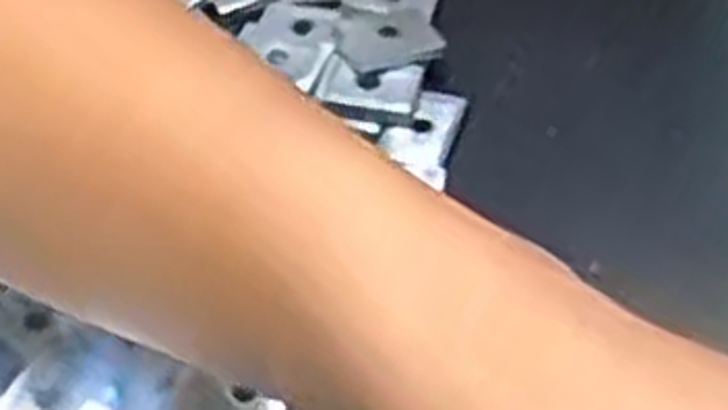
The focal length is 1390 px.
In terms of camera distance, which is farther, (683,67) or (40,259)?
(683,67)

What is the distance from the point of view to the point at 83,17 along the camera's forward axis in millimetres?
284

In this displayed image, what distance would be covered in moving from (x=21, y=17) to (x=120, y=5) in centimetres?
2.0

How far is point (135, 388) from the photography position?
1.115 ft

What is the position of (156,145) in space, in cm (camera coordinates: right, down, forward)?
(-4.0, -1.1, 26.6)

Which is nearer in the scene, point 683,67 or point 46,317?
point 46,317

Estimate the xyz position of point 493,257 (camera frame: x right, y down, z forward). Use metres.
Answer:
(0.022, 0.009, 0.241)

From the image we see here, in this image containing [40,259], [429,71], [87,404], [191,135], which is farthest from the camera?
[429,71]

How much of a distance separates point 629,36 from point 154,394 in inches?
7.44

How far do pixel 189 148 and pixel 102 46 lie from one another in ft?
0.110

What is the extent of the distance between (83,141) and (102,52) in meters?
0.019

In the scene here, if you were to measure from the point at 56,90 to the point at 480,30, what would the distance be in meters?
0.181

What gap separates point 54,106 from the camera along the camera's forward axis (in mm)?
278

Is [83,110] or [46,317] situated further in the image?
[46,317]

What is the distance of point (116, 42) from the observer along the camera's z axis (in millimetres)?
281

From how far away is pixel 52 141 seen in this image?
27.6 cm

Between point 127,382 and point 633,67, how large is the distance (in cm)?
18.0

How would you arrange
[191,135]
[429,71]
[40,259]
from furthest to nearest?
1. [429,71]
2. [40,259]
3. [191,135]

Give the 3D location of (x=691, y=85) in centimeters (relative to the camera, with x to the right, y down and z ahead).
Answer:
(9.6, -3.5, 40.9)

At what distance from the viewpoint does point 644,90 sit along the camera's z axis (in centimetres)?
40.8

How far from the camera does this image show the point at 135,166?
268 millimetres

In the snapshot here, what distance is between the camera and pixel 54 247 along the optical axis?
28.4cm
